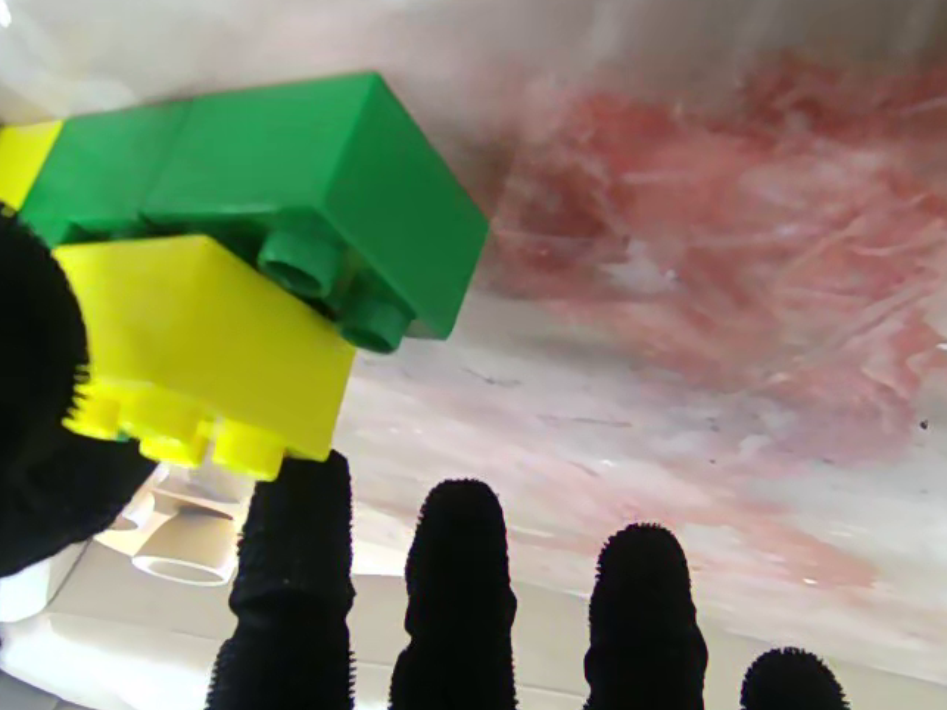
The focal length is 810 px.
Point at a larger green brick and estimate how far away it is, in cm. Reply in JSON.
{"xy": [304, 174], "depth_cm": 9.7}
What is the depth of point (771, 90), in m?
0.086
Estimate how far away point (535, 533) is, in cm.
33.1
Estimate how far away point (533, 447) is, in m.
0.219
